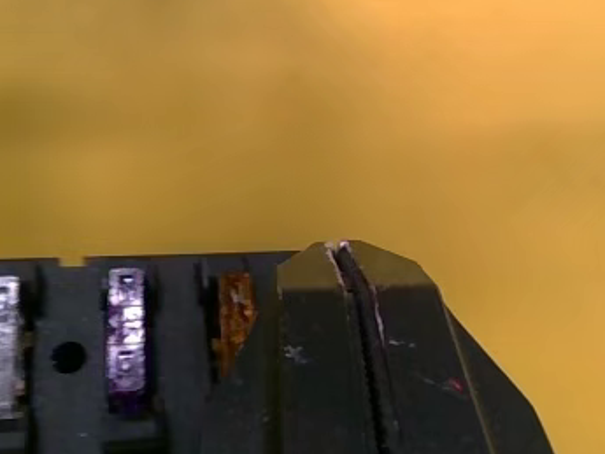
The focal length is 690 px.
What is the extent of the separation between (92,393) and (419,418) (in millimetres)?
52

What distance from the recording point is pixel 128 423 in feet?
0.303

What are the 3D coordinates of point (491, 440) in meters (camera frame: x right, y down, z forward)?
(0.017, 0.019, 0.062)

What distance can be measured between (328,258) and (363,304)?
1.4cm

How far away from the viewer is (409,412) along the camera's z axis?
6.3 cm

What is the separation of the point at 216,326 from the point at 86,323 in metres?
0.019

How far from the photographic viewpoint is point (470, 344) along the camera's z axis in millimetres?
71

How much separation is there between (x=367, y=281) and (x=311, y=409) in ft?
0.063

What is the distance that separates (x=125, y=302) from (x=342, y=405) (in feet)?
0.153

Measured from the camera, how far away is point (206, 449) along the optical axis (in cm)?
6.2

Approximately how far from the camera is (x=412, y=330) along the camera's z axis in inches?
2.77

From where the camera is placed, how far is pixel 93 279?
10.6cm

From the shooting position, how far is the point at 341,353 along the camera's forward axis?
2.67 inches

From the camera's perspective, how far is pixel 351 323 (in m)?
0.072

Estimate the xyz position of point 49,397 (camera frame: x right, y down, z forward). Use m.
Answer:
(-0.035, 0.024, 0.094)

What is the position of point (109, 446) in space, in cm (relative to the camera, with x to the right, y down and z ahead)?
(-2.6, 2.9, 9.1)

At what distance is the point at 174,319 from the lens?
10.3 cm
